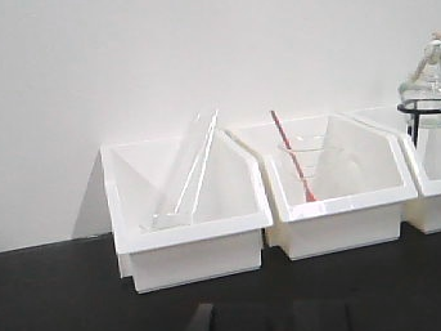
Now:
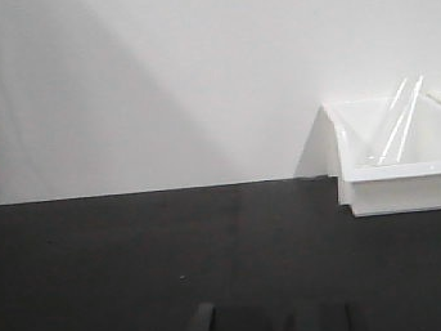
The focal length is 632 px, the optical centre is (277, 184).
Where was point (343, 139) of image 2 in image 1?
[115, 198]
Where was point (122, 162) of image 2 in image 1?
out of view
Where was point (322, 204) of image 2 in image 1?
[100, 276]
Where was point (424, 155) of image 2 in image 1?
[223, 204]
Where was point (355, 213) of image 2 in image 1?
[138, 288]
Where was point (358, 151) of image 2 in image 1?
[148, 202]
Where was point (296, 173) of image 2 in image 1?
[75, 232]
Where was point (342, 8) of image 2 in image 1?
[114, 32]
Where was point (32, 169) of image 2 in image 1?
out of view
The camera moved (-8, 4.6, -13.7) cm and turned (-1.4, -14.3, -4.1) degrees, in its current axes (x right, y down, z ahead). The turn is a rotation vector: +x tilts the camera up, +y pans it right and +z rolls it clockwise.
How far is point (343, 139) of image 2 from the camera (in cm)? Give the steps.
Same point in image 1: (115, 198)
Lens distortion: small
With the camera's turn undone = (115, 198) rotated by (1.4, 14.3, 4.1) degrees = (276, 177)
Shift in x = 276 - 343 = -67 px
Pixels from centre = 276 - 277 = -1 px
Depth = (focal length * move right - pixels from centre * move ahead) / shift = (632 * (-8) - (-1) * (-13.7)) / (-67) = (-5056 - 13.7) / (-67) = -5069.7 / (-67) = 75.7 cm
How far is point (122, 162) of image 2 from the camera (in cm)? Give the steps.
Same point in image 1: out of view, so can't triangulate
Estimated depth ~ 95.5 cm
